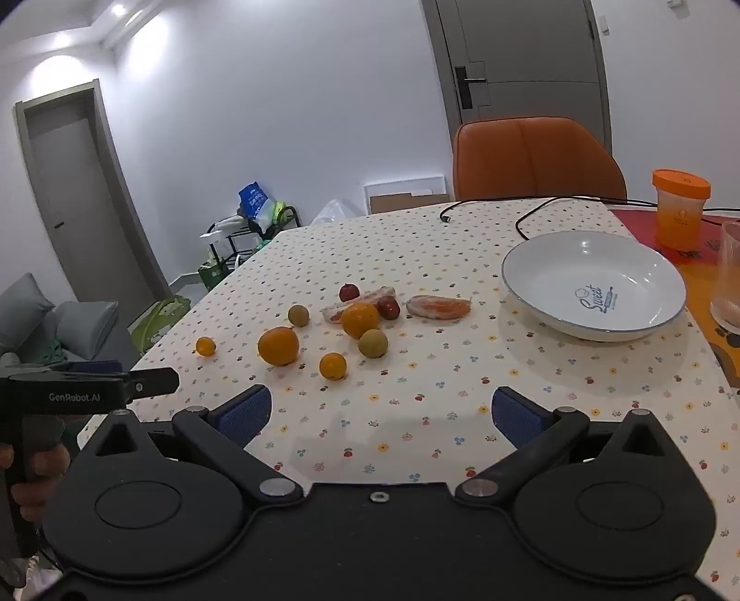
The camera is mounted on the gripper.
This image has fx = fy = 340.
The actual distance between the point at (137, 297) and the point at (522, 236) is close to 284.3 centimetres.
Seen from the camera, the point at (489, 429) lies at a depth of 22.9 centimetres.
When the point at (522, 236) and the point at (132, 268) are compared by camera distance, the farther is the point at (132, 268).
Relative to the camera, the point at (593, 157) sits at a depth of 67.9 centimetres.
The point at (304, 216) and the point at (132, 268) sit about 156.5 centimetres from each other.
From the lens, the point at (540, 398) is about 24.0 centimetres away.
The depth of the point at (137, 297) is 230.0 centimetres.
